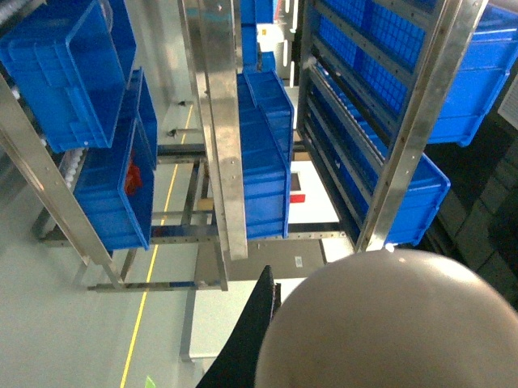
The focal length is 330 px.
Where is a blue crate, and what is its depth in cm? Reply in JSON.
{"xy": [267, 178], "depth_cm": 104.4}
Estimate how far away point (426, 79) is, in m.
0.782
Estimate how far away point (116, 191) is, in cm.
110.7
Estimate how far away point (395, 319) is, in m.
0.067
